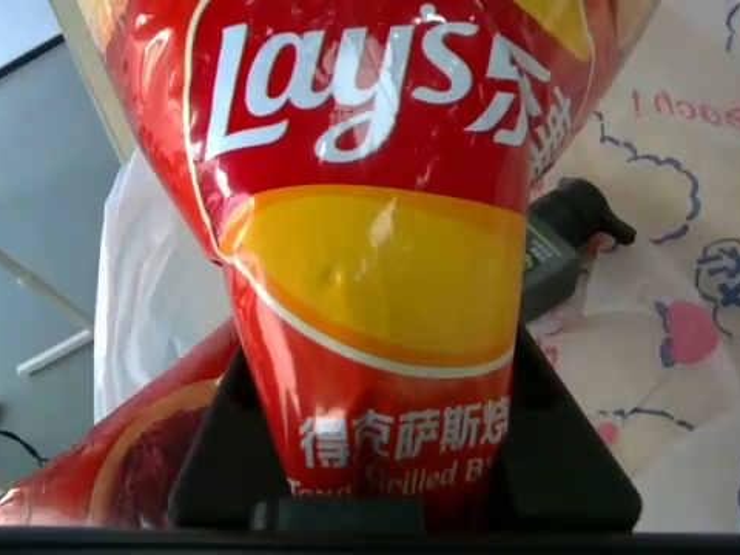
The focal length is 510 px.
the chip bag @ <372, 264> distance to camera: 6.3 centimetres
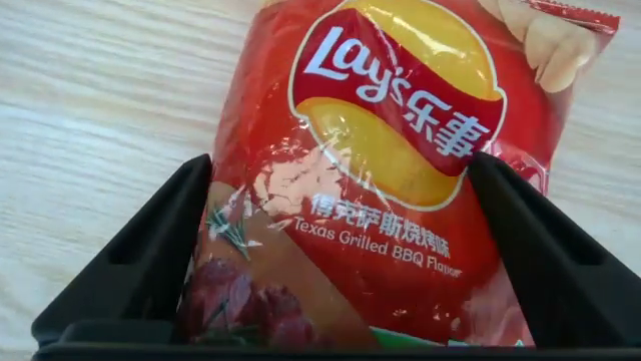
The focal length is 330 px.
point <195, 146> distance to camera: 15.8 centimetres
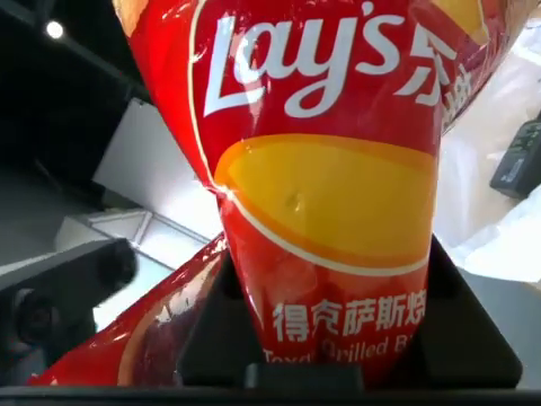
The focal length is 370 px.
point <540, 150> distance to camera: 40.2 centimetres
